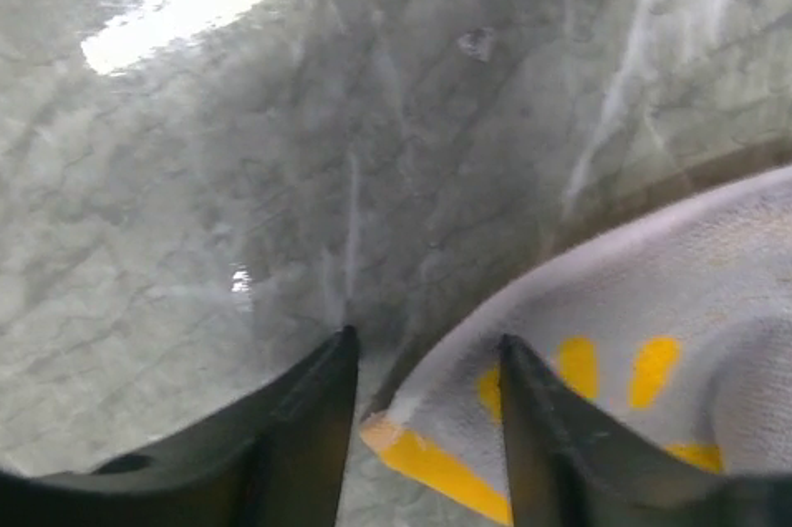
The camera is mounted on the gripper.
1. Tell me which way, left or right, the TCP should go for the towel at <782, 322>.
Right!
